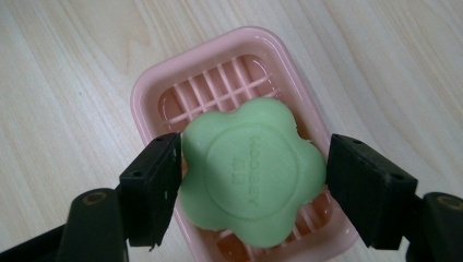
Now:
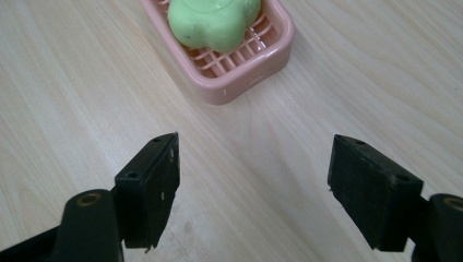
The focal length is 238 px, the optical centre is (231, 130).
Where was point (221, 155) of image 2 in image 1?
out of view
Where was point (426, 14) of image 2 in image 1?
out of view
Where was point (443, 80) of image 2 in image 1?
out of view
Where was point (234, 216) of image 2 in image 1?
out of view
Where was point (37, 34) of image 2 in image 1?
out of view
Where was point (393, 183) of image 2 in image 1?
on the gripper
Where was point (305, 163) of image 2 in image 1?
out of view
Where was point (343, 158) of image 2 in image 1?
on the gripper
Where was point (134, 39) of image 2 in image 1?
[129, 151]
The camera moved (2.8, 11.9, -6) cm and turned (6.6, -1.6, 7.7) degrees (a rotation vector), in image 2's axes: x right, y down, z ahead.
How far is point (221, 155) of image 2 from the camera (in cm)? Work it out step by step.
In image 1: out of view, so can't triangulate
Estimated depth: about 18.5 cm
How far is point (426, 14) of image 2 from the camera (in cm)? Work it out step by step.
In image 1: out of view, so can't triangulate
Estimated depth: about 19.6 cm
